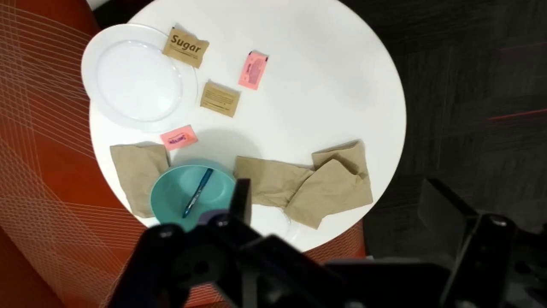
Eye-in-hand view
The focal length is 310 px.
Guess how far the bowl seen at x=164, y=188 is from the lens. Give it in centimeters.
Answer: Around 60.5 centimetres
Quick one: depth of the whole pen seen at x=198, y=193? Give it in centimeters.
Answer: Around 63.5 centimetres
What's the distance from my viewpoint to the spot at x=329, y=215? Give it in centimeters.
Answer: Around 71.6 centimetres
